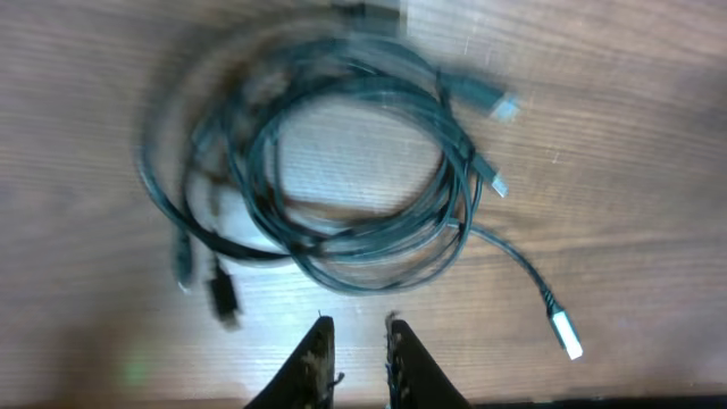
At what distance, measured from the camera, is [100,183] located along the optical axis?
0.20 m

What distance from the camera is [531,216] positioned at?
243mm

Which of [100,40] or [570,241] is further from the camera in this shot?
[570,241]

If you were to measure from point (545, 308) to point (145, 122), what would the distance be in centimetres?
30.3

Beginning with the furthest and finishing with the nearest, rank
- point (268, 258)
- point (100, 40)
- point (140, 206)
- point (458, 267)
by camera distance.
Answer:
1. point (458, 267)
2. point (268, 258)
3. point (140, 206)
4. point (100, 40)

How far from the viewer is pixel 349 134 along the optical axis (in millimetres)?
198

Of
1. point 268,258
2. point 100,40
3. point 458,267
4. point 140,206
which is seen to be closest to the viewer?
point 100,40

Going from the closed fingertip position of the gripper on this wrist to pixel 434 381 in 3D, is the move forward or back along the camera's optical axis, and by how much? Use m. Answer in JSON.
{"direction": "back", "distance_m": 0.033}

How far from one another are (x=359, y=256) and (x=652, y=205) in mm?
204

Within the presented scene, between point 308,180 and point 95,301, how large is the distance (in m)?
0.16

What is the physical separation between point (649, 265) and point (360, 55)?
27.2 cm

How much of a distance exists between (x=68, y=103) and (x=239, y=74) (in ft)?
0.27

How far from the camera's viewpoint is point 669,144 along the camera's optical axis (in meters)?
0.23

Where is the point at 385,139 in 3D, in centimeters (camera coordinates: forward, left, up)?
(20.2, -1.1, 3.6)

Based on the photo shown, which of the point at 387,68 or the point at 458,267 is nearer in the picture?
the point at 387,68

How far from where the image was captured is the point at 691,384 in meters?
0.39

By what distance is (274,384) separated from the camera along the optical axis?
6.1cm

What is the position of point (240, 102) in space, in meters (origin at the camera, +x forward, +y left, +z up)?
(0.183, 0.062, 0.051)

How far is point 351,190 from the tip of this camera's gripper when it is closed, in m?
0.13

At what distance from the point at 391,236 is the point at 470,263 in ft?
0.21

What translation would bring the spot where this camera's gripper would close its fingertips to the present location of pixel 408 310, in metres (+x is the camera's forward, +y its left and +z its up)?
(0.179, -0.033, -0.044)

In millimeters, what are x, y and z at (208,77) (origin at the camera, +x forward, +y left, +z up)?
(175, 75, 61)

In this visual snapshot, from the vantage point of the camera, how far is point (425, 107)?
19.5 centimetres

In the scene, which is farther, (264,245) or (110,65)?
(264,245)

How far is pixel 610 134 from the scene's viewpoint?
218 millimetres

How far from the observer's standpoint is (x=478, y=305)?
0.28 metres

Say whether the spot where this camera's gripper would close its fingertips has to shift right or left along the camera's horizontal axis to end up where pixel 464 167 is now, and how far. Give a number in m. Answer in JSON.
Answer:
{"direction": "right", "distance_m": 0.058}
